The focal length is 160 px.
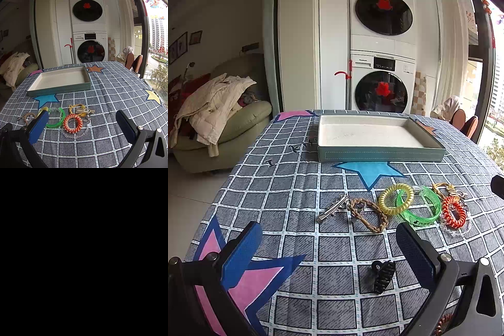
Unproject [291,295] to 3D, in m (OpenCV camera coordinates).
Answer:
(-0.044, 0.130, 0.119)

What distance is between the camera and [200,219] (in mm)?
758

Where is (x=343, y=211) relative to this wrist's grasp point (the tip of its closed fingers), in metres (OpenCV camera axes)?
(0.017, 0.019, 0.088)

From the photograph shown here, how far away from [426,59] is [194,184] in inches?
100.27

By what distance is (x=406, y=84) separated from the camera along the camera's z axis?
1230mm

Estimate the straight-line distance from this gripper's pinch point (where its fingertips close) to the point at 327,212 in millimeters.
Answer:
77

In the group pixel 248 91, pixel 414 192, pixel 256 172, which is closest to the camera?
pixel 414 192

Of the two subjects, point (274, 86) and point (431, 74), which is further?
point (431, 74)

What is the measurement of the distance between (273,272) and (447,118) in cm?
133.9

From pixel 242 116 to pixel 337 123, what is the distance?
753 millimetres

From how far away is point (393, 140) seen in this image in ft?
1.29

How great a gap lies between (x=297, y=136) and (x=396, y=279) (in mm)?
383

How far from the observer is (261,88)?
1125 mm

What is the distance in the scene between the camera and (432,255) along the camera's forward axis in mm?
63

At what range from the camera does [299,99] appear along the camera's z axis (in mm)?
1115

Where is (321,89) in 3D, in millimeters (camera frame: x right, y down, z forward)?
(-125, -735, 1351)

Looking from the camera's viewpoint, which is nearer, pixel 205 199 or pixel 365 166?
pixel 365 166

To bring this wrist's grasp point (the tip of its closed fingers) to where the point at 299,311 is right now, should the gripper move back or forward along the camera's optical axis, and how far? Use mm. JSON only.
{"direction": "back", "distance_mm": 23}

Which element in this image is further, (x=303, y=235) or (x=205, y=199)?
(x=205, y=199)

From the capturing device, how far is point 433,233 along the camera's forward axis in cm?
18.0

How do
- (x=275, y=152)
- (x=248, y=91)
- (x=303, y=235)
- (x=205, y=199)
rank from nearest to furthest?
(x=303, y=235) → (x=275, y=152) → (x=205, y=199) → (x=248, y=91)

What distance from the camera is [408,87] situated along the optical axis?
1243 mm

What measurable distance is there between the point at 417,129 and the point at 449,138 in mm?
155

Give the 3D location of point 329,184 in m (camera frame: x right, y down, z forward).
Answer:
(-0.010, 0.027, 0.262)

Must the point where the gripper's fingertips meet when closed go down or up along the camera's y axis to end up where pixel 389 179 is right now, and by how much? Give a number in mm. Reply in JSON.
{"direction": "up", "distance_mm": 22}

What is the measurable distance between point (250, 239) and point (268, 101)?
1.32 m

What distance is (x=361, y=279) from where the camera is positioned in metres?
0.14
